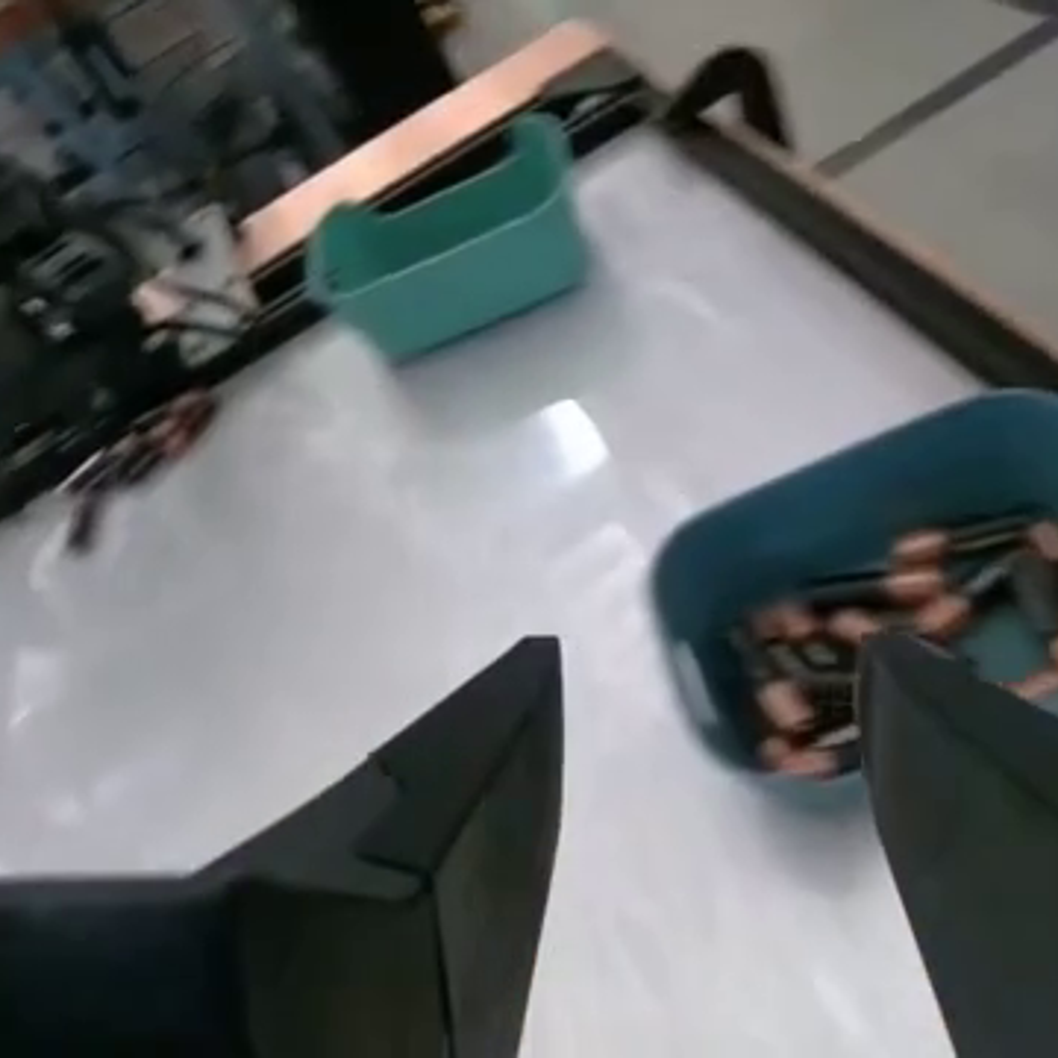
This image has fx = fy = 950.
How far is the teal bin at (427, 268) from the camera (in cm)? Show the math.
Real size ≈ 14.3 cm
Opposite edges: (327, 308), (568, 192)
Size in the image = √((568 − 327)² + (308 − 192)²) = 267 px
Depth = focal length × real size ÷ size in the image = 950 × 14.3 ÷ 267 = 50.9 cm
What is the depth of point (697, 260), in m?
0.522
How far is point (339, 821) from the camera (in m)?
0.064
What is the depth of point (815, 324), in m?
0.462
